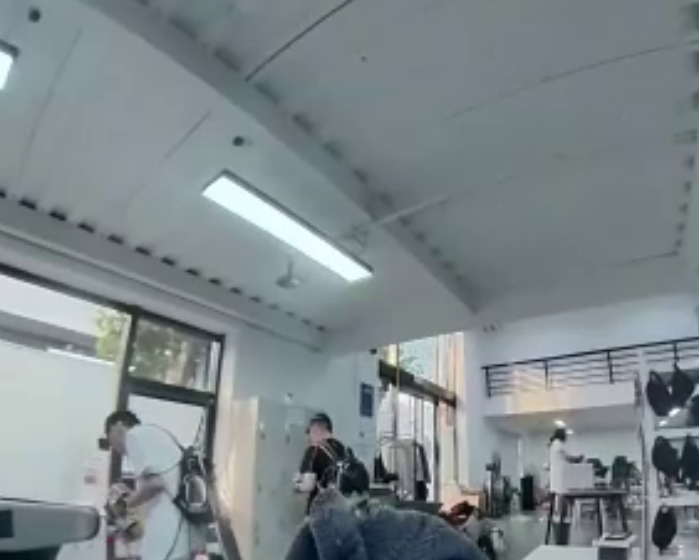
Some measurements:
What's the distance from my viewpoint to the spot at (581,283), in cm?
Around 310.7 centimeters.
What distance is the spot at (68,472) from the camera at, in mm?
Around 2441 millimeters.
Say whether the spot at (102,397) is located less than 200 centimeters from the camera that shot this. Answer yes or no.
No.
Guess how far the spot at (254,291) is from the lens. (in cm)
Around 383.0 centimeters.
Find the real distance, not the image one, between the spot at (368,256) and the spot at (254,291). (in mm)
Around 1363 millimeters.
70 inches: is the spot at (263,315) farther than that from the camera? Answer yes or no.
Yes.
